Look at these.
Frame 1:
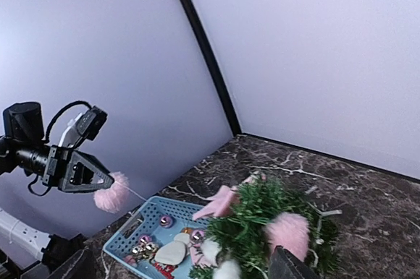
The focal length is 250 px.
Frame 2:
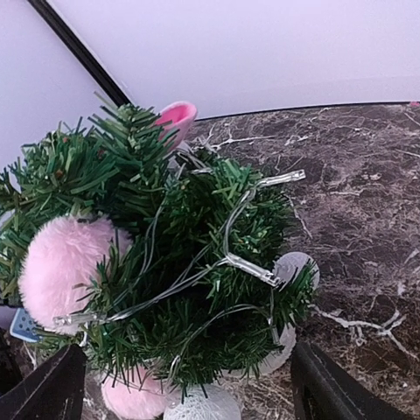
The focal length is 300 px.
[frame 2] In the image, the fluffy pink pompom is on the left.
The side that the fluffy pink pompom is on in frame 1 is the right.
